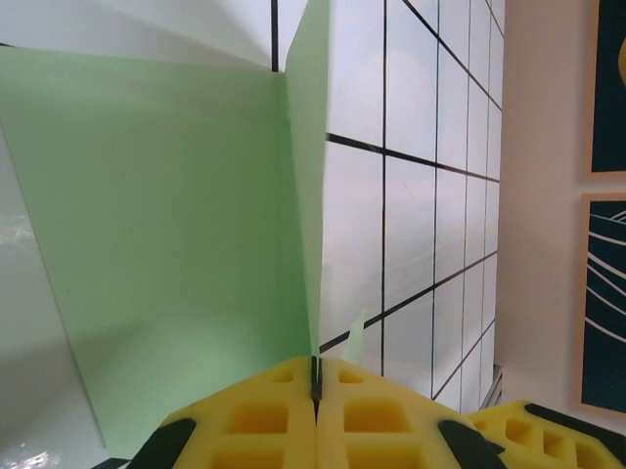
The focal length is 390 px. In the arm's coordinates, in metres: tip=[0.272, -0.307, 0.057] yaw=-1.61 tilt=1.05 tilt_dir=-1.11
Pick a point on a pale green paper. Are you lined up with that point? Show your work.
Pale green paper: pixel (153, 165)
Where the gripper would land if it went straight down: (186, 343)
Offset right in the picture ~ -0.012 m
Offset up in the picture ~ 0.054 m
Picture right, in the arm's axes = (cos(yaw), sin(yaw)) = (cos(-1.61), sin(-1.61)) = (-0.039, -0.999)
Picture up, in the arm's axes = (-sin(yaw), cos(yaw)) = (0.999, -0.039)
Move = offset right * picture right + offset up * picture up = -0.012 * (-0.039, -0.999) + 0.054 * (0.999, -0.039) = (0.054, 0.010) m
Goal = tip + move = (0.272, -0.307) + (0.054, 0.010) = (0.326, -0.297) m
Distance to move = sqrt(0.054**2 + 0.010**2) = 0.055 m
Lined up (within 0.02 m)? 0.055 >= 0.02, so no
